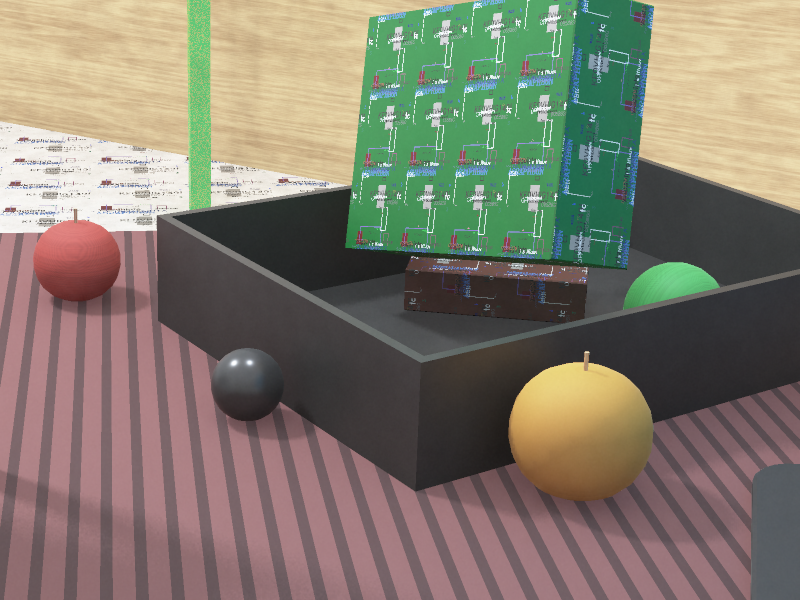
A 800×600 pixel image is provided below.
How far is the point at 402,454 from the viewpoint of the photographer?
34.71 inches

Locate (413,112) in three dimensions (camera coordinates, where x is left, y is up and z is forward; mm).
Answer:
(-9, 122, 1062)

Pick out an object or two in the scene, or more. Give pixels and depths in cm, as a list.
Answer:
- ball (247, 384): 93.1 cm

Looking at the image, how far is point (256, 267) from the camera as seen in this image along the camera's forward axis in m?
0.987

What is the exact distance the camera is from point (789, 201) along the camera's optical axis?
388.7 centimetres

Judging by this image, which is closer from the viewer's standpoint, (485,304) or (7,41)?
(485,304)

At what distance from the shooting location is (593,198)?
95.4cm

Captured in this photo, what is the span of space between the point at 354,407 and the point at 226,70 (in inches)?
146.83

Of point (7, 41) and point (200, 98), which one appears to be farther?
point (7, 41)

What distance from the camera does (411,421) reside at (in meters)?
0.869

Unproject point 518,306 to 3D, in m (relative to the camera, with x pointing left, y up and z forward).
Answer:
(-0.082, -0.004, 1.121)

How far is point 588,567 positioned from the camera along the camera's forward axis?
0.806 metres

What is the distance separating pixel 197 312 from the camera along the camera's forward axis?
105.5 centimetres

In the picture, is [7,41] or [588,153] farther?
[7,41]

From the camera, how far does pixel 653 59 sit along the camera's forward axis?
155.39 inches

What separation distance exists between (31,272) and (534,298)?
370 mm

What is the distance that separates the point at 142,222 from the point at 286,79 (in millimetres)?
654

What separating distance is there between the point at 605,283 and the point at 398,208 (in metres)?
0.211
